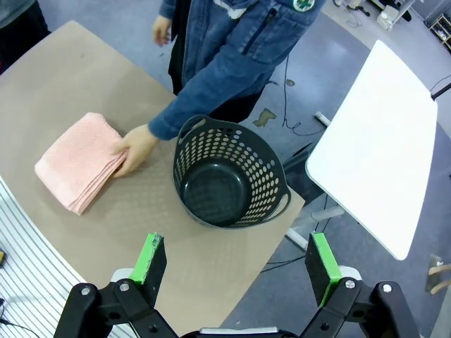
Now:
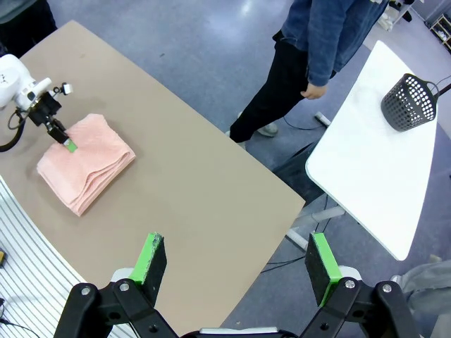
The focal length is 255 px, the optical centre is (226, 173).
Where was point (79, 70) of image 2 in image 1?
[79, 70]
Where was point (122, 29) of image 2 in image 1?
[122, 29]
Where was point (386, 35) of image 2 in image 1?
[386, 34]
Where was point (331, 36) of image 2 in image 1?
moved
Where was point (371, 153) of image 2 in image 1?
[371, 153]
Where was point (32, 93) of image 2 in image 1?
moved
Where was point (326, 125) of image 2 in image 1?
[326, 125]
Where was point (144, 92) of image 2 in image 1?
[143, 92]
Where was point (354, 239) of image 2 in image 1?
[353, 239]
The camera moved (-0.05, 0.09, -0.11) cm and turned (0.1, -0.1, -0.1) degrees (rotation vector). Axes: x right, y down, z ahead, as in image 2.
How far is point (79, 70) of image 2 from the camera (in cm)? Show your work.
Same point in image 1: (79, 70)
Lens distortion: too large to triangulate
Depth by eye ~ 74.9 cm
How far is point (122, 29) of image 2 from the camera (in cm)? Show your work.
Same point in image 1: (122, 29)
Lens distortion: too large to triangulate
Depth by eye ~ 188.2 cm
